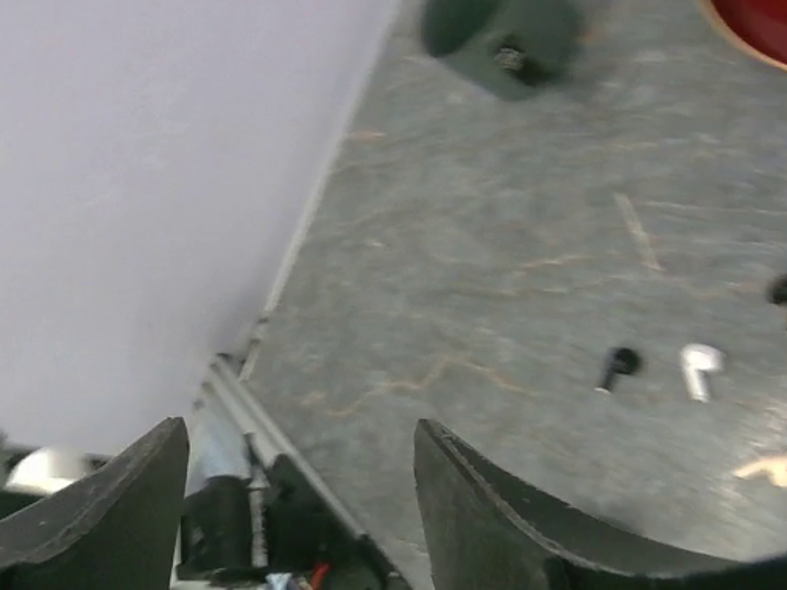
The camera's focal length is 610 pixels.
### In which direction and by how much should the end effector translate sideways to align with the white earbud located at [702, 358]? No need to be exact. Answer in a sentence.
Compared with the fingertips, the white earbud located at [702, 358] sits off to the side by 23 centimeters to the right.

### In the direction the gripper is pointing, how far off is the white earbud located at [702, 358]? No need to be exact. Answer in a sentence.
Depth-wise, along the approach, the white earbud located at [702, 358] lies in front of the fingers by 13 centimeters.

